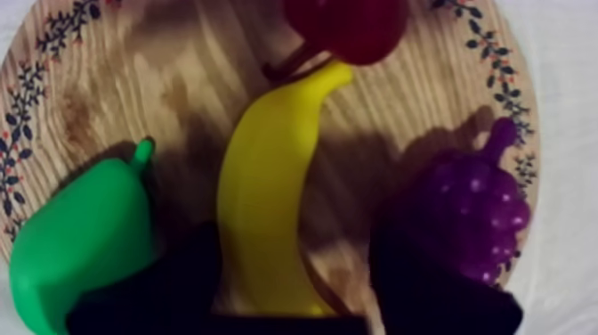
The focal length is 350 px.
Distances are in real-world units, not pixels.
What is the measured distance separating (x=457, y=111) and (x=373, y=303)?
11.2 cm

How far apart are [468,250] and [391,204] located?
0.04 m

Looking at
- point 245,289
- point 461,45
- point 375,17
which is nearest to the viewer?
point 375,17

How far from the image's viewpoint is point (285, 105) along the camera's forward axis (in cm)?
12.7

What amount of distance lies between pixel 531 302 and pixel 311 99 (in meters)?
0.24

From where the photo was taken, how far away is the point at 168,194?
0.477 ft

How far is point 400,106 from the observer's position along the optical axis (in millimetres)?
156

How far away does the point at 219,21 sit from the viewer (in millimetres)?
131

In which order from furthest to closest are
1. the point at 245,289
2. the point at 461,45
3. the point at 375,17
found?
the point at 461,45
the point at 245,289
the point at 375,17

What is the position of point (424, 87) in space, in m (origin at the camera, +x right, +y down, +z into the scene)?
(0.055, -0.038, 0.155)

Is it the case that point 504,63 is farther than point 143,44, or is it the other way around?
point 504,63

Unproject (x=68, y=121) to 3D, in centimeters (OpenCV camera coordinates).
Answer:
(-10.6, -2.1, 12.5)

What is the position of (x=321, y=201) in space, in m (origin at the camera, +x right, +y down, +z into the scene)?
(0.006, 0.015, 0.160)

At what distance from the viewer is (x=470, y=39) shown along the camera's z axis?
0.15 m

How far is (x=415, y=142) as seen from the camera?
16.2cm

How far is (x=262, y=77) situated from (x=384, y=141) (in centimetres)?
6.3

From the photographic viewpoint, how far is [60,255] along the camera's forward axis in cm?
8.8

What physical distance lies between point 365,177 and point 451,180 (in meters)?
0.04

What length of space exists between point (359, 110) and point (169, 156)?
0.09 m

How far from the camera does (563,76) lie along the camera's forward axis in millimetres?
175

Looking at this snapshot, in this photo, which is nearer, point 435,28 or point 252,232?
point 252,232

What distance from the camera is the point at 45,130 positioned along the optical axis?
0.12 m

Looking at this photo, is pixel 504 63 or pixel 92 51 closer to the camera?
pixel 92 51
